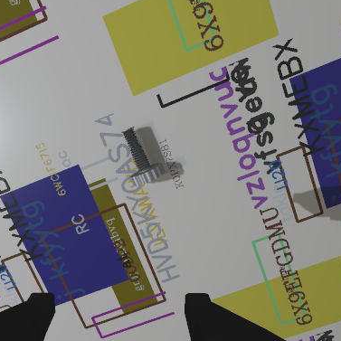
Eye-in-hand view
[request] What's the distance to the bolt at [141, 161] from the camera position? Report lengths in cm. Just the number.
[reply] 29.9
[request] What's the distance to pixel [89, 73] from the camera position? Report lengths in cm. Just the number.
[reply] 30.4
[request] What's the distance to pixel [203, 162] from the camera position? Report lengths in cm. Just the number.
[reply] 33.2
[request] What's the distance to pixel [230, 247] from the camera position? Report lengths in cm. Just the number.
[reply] 35.1
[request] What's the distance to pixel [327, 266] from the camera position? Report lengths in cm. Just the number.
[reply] 36.8
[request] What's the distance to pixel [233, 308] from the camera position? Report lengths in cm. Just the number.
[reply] 36.4
